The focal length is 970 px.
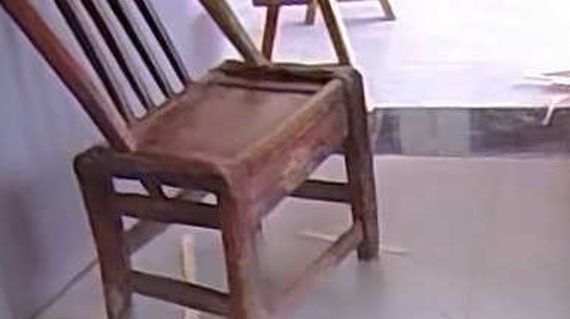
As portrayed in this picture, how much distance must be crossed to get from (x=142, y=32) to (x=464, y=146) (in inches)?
38.84

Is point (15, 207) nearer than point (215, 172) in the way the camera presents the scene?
No

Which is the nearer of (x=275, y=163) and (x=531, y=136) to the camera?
(x=275, y=163)

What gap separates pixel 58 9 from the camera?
56.75 inches

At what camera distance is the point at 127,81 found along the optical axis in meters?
1.489

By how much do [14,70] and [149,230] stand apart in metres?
0.304

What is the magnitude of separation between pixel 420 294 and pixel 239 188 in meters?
0.427

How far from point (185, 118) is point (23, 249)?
332 mm

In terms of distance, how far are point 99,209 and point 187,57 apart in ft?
1.095

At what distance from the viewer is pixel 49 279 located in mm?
1510

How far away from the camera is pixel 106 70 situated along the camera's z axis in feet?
4.857

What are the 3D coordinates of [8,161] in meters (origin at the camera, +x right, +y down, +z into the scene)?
(-0.414, 0.003, 1.469)

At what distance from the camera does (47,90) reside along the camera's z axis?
4.567 ft

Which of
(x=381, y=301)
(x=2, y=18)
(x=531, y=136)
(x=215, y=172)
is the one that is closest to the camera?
(x=215, y=172)

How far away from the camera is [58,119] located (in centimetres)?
141.5

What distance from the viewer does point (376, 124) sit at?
2328 millimetres

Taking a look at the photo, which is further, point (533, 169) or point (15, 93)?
point (533, 169)

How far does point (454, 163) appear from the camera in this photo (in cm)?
195.8

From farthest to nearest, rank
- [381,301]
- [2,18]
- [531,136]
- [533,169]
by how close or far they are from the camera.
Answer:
[531,136], [533,169], [381,301], [2,18]

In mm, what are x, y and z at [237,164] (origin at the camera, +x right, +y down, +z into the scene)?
(-62, 7, 1281)

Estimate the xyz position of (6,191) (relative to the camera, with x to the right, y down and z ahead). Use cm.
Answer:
(-42.1, 4.8, 148.8)

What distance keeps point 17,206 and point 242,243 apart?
42.0cm

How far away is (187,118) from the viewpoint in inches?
56.00
